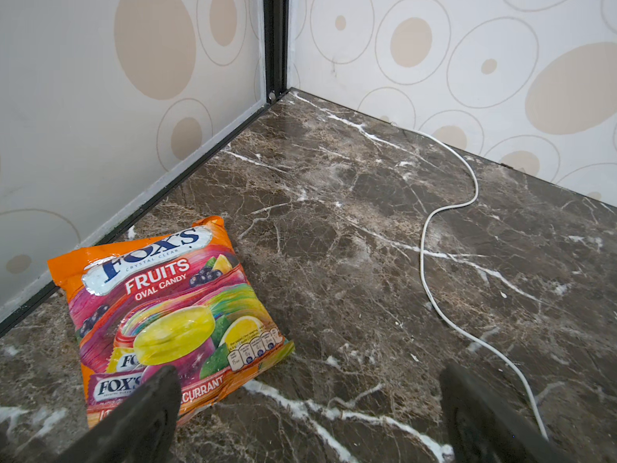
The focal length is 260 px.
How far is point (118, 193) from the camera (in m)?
0.314
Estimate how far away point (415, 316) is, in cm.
24.0
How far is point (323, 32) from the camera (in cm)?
42.6
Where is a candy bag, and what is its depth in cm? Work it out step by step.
Pixel: (164, 304)
Edges: (154, 237), (197, 411)
Span in pixels = √((197 − 154)² + (411 − 237)²) = 179 px
Actual span ≈ 13.2 cm
Distance = focal length × actual span / span in pixels = 260 × 13.2 / 179 = 19.2 cm
